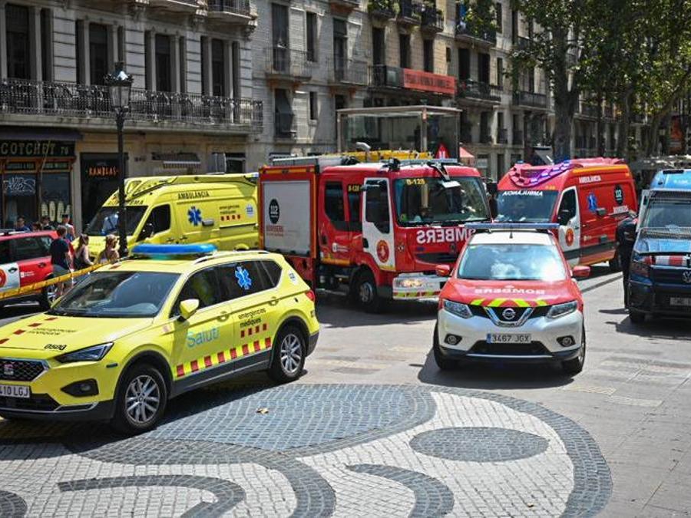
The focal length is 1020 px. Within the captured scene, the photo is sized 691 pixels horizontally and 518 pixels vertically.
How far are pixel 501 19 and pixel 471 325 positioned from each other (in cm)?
5106

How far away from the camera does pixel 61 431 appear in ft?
34.3

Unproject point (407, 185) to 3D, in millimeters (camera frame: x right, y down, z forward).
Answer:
(1126, -1342, 18585)

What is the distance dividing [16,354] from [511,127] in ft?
183

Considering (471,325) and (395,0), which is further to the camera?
(395,0)

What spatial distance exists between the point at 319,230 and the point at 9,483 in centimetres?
1194

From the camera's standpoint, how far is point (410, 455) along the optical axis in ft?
30.3

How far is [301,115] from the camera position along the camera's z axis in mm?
41848

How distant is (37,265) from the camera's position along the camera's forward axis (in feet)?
67.6

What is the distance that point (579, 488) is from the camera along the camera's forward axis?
8.22m

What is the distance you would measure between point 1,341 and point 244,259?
307 centimetres

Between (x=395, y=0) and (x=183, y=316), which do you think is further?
(x=395, y=0)

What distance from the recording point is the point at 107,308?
10.7 metres

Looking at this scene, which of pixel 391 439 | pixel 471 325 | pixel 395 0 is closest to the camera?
pixel 391 439

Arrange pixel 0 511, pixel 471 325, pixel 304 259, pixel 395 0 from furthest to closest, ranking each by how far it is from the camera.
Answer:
pixel 395 0 → pixel 304 259 → pixel 471 325 → pixel 0 511

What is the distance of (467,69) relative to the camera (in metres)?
56.6

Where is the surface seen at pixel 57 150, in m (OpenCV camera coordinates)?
(-8.74, -3.32, 31.35)

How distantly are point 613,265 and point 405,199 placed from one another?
9503 mm

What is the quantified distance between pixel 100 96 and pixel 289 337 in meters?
21.8

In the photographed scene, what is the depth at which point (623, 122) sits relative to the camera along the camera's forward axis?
42319 mm

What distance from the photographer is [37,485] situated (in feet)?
28.3

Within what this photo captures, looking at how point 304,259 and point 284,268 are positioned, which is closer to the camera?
point 284,268

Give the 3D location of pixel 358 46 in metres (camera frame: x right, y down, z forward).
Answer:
(0.60, -9.45, 45.44)
